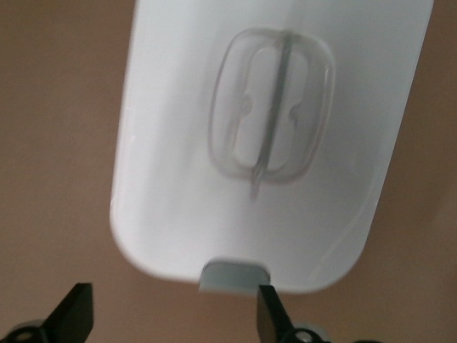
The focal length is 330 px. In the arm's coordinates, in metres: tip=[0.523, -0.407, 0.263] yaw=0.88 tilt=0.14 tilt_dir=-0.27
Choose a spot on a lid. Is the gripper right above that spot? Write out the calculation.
Lid: at (279, 220)
Where the gripper would land: (176, 215)
Offset right in the picture ≈ 0.091 m
Offset up in the picture ≈ -0.011 m
Picture right, in the arm's axes = (cos(yaw), sin(yaw)) = (cos(0.88), sin(0.88)) = (0.637, 0.771)
Picture up, in the arm's axes = (-sin(yaw), cos(yaw)) = (-0.771, 0.637)
Move = offset right · picture right + offset up · picture up = 0.091 · (0.637, 0.771) + (-0.011) · (-0.771, 0.637) = (0.066, 0.063) m
Target = tip + move = (0.523, -0.407) + (0.066, 0.063) = (0.589, -0.344) m
Length of the move = √(0.066² + 0.063²) = 0.091 m
Lined up (within 0.02 m)? 0.091 ≥ 0.02, so no
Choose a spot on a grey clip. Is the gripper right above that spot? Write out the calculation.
Grey clip: at (235, 275)
Where the gripper would land: (176, 215)
Offset right in the picture ≈ 0.051 m
Offset up in the picture ≈ -0.059 m
Picture right, in the arm's axes = (cos(yaw), sin(yaw)) = (cos(0.88), sin(0.88)) = (0.637, 0.771)
Picture up, in the arm's axes = (-sin(yaw), cos(yaw)) = (-0.771, 0.637)
Move = offset right · picture right + offset up · picture up = 0.051 · (0.637, 0.771) + (-0.059) · (-0.771, 0.637) = (0.078, 0.002) m
Target = tip + move = (0.523, -0.407) + (0.078, 0.002) = (0.601, -0.405) m
Length of the move = √(0.078² + 0.002²) = 0.078 m
Lined up (within 0.02 m)? 0.078 ≥ 0.02, so no
